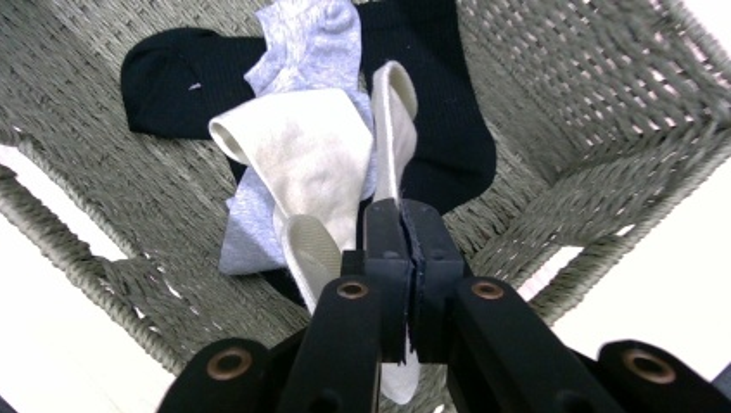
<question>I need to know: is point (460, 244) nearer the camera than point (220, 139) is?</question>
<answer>No.</answer>
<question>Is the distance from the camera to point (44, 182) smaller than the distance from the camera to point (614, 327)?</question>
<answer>Yes.</answer>
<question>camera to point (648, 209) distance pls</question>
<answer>Depth: 16.4 centimeters.</answer>
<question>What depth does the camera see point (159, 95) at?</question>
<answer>Its depth is about 24.3 centimeters.</answer>
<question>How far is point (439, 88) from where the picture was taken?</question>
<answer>Somewhere near 26.1 centimeters.</answer>
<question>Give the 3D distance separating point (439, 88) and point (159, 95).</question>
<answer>Somewhere around 18.7 centimeters.</answer>
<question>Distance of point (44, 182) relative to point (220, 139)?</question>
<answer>Approximately 10.3 centimeters.</answer>
